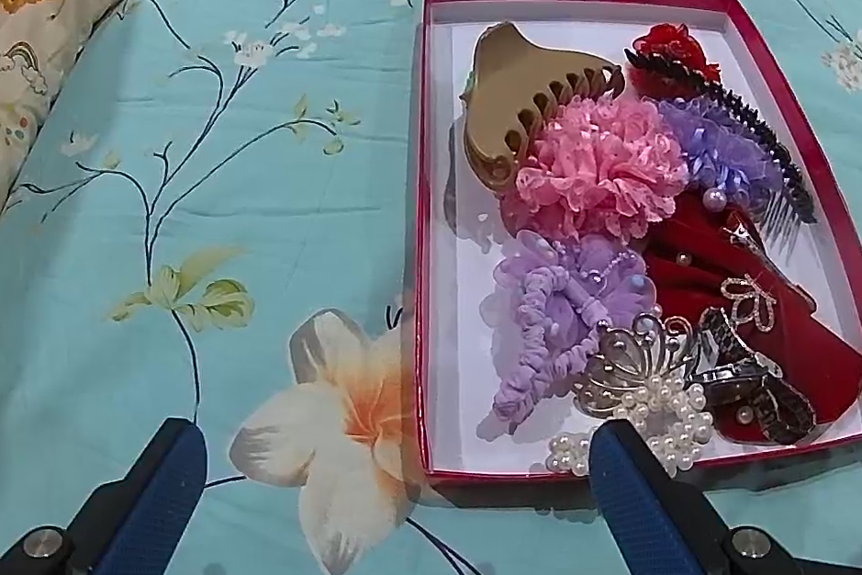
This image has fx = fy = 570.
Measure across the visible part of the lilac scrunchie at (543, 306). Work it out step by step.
Actual size: about 5.1 cm
Opposite edges: (501, 261), (589, 357)
Apparent size = sqrt((589 - 501)^2 + (357 - 261)^2) = 130 px
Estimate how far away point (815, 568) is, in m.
0.062
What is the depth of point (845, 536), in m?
0.157
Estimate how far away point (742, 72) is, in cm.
29.3
